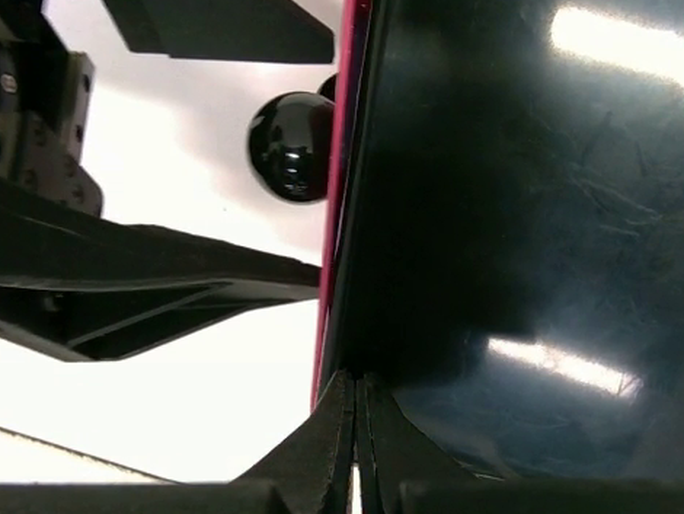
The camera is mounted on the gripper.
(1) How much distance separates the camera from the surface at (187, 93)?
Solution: 316 millimeters
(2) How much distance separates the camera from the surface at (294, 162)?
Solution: 153 millimeters
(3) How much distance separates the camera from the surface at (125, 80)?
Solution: 320 millimeters
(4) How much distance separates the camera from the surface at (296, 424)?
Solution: 396 millimeters
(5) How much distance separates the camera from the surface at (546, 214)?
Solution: 122 millimeters
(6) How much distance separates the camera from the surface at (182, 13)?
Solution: 200 millimeters
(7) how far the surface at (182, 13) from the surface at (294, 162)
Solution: 85 millimeters
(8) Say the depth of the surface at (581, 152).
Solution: 115 millimeters
